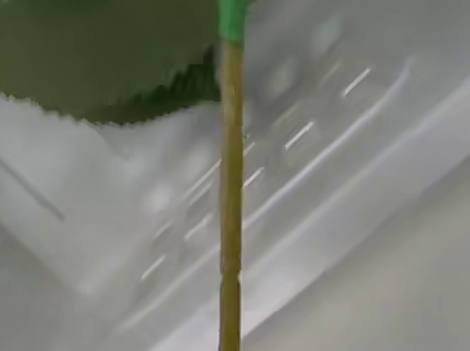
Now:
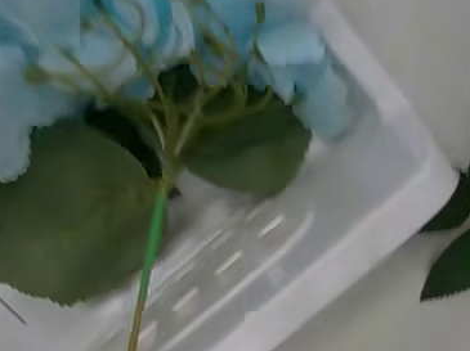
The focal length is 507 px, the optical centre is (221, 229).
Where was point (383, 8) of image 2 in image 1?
out of view
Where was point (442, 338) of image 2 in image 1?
out of view
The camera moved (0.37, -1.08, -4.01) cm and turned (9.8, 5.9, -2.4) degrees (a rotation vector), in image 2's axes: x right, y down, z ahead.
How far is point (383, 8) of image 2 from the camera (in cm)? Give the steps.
Same point in image 1: out of view, so can't triangulate
Estimated depth ≈ 26.6 cm
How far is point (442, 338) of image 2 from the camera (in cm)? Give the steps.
Same point in image 1: out of view, so can't triangulate
Estimated depth ≈ 30.0 cm
